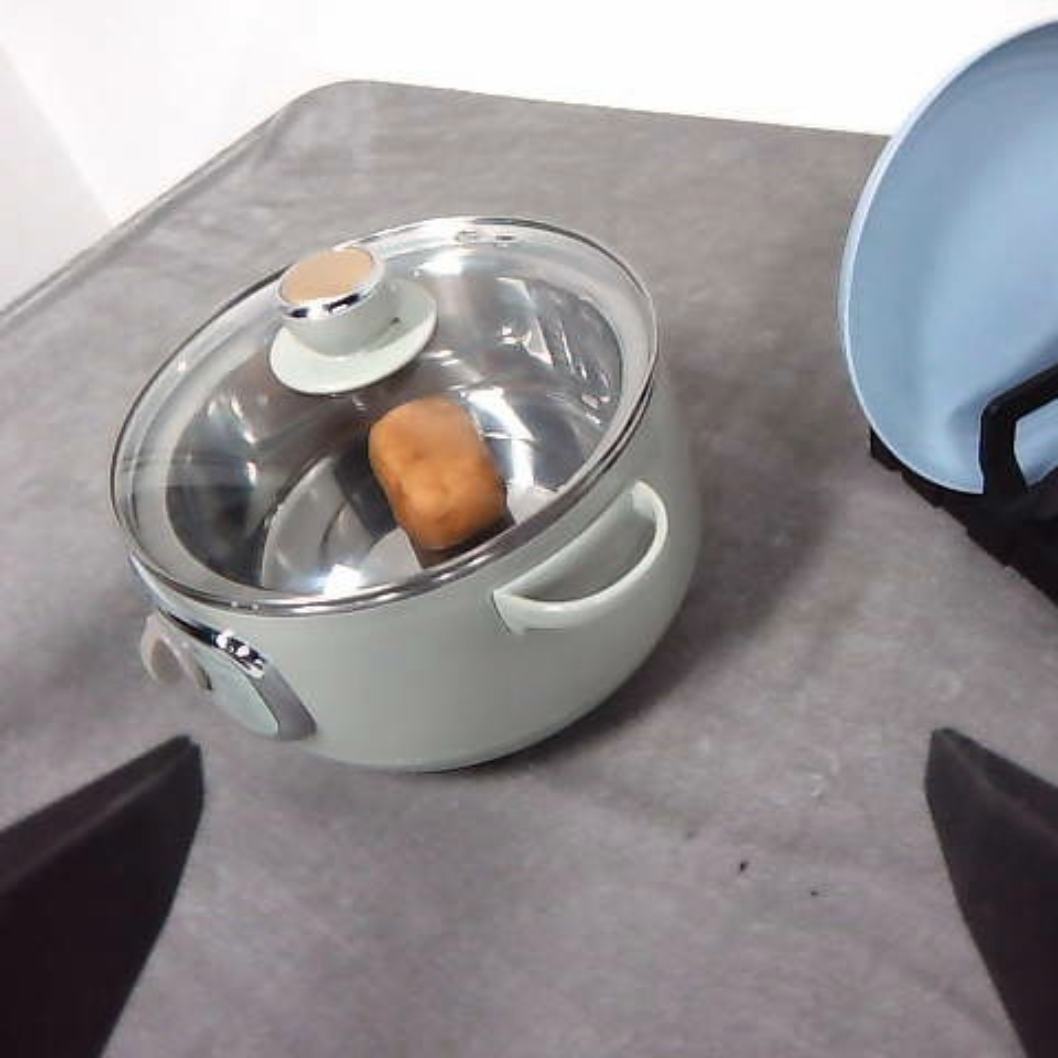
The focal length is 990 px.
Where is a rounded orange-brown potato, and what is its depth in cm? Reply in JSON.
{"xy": [430, 461], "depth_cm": 44.3}
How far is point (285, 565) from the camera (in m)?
0.480
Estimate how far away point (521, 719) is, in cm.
40.2
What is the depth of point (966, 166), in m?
0.421
